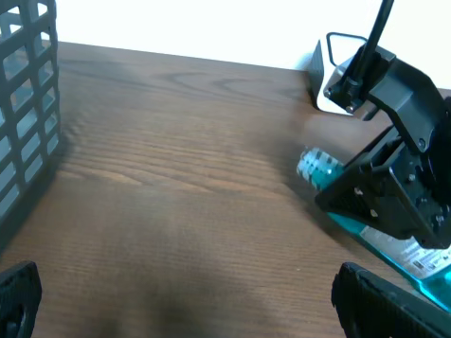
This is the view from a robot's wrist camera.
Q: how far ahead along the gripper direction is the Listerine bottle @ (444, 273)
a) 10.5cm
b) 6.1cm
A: a
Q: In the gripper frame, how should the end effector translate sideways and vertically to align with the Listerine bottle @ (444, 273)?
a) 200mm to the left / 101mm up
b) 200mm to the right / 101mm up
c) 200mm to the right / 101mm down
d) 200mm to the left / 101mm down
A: c
